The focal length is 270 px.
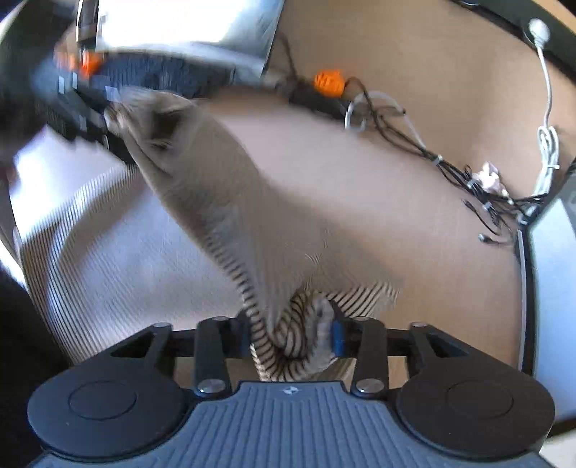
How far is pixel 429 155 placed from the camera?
398mm

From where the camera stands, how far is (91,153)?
0.980 ft

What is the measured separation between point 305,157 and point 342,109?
0.515ft

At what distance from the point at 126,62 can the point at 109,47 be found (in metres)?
0.163

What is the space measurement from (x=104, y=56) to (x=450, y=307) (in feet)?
2.954

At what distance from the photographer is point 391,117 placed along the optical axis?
1.312 ft

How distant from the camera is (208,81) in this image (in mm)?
387

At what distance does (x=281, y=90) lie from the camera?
0.450 meters

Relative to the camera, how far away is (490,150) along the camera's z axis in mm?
354

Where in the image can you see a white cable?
[546, 137]

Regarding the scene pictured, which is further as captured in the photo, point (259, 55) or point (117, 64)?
point (117, 64)

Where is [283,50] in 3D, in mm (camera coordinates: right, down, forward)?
(-15, -408, 460)

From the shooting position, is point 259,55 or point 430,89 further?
point 430,89

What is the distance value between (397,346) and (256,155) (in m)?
0.309

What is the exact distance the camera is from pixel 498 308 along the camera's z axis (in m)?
0.253

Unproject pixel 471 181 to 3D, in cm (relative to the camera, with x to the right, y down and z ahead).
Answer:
(31.0, -10.8, 37.6)

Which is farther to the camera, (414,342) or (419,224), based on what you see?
(419,224)

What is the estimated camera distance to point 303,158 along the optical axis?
13.83 inches
